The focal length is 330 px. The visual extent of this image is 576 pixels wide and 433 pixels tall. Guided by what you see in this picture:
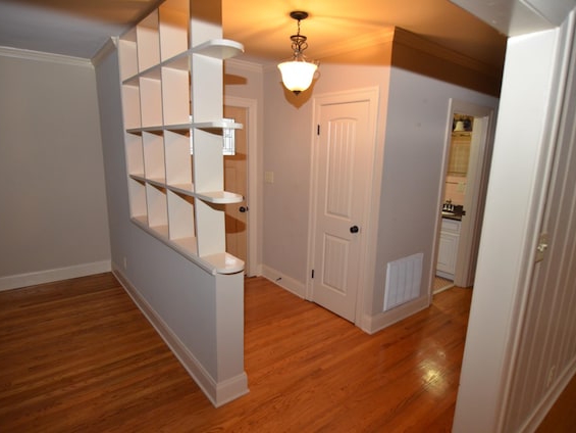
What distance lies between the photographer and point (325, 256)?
3.35m

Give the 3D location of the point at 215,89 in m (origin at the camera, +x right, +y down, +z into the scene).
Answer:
(-0.42, -0.75, 1.98)

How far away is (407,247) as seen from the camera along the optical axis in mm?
3121

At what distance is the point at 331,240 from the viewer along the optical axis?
3.27 m

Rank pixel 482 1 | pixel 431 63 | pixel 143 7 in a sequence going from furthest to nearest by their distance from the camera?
pixel 431 63 > pixel 143 7 > pixel 482 1

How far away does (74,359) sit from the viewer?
2594 mm

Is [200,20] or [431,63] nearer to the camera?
[200,20]

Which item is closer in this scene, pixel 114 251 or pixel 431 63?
pixel 431 63

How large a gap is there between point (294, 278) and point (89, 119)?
9.77 feet

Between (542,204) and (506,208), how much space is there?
151 mm

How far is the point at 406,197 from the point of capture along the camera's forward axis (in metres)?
2.97

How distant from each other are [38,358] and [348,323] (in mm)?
2527

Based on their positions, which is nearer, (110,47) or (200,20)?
(200,20)

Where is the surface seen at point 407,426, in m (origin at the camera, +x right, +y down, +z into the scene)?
(0.72, 1.27, 2.00)

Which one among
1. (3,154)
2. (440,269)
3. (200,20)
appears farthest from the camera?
(440,269)

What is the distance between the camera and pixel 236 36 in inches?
111

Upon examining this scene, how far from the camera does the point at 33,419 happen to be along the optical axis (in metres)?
2.04

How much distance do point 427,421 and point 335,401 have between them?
57 cm

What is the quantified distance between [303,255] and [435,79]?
2122mm

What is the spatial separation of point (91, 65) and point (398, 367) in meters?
4.37

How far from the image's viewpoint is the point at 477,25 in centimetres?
224

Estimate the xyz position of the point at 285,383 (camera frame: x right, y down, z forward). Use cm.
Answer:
(-1, 117, 236)

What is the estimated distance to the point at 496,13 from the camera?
1.10 m
